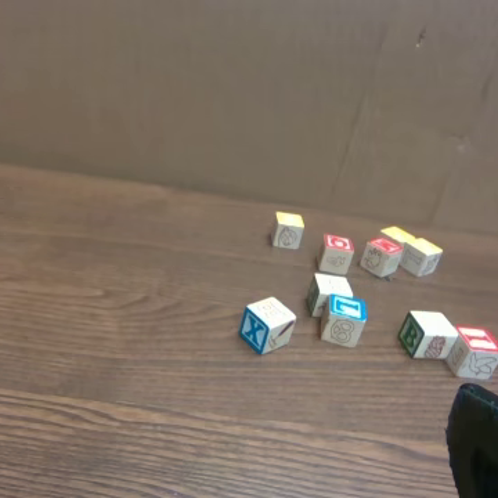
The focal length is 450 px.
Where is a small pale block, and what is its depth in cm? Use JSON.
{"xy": [345, 317], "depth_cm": 36.8}
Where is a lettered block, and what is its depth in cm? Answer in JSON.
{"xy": [267, 317], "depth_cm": 35.2}
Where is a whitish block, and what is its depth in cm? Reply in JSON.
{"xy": [428, 334], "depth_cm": 36.6}
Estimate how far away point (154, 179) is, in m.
0.632
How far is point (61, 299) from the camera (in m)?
0.382
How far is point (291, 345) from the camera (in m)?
0.373
